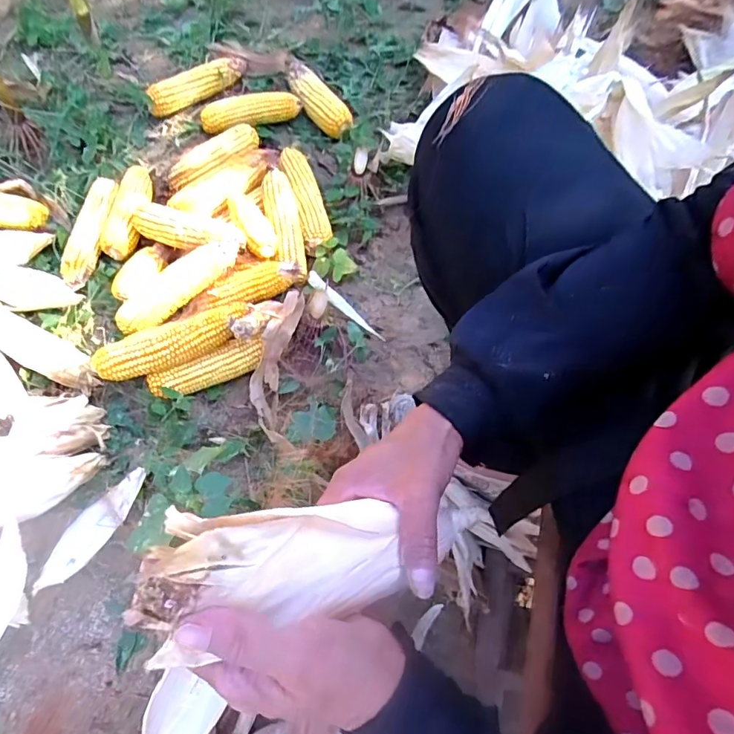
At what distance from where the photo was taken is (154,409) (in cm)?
62.0

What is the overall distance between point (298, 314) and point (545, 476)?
0.412 m

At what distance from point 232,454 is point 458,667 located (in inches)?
15.01

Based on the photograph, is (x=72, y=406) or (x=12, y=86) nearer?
(x=72, y=406)

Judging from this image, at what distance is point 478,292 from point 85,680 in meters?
0.606

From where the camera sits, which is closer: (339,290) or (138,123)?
(339,290)

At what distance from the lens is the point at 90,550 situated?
55.2 centimetres

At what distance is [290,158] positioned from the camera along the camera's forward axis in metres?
0.826

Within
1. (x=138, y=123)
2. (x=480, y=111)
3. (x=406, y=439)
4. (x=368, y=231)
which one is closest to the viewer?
(x=406, y=439)

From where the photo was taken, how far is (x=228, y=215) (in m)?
0.767

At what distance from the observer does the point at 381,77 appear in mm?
1033

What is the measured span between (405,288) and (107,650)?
65.3 centimetres

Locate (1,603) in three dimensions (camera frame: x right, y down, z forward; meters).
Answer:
(-0.418, 0.271, 0.486)

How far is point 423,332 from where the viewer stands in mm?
777

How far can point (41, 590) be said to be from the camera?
0.519 m

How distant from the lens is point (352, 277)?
78.7 centimetres

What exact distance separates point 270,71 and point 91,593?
3.208 ft

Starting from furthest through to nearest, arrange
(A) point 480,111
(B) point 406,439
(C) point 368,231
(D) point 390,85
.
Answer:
1. (D) point 390,85
2. (C) point 368,231
3. (A) point 480,111
4. (B) point 406,439

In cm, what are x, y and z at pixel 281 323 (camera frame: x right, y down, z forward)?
(-12.1, -5.7, 67.0)

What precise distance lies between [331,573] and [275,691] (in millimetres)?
63

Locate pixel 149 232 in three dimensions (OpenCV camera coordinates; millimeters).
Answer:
(-341, -207, 746)

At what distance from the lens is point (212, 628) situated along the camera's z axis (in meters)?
0.204

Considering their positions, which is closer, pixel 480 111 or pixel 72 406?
pixel 480 111
